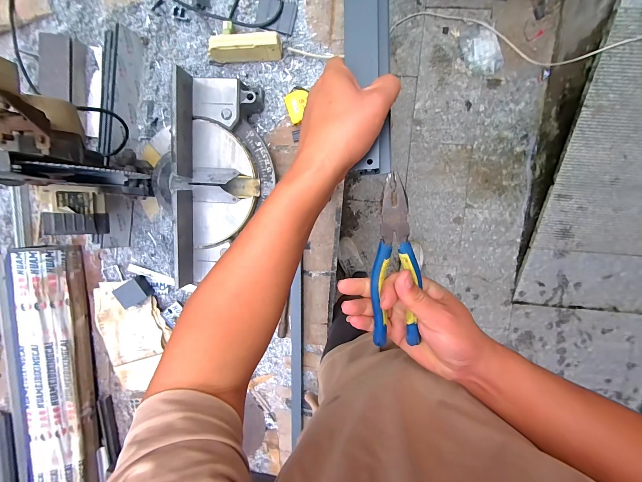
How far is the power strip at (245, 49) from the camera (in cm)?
66.4
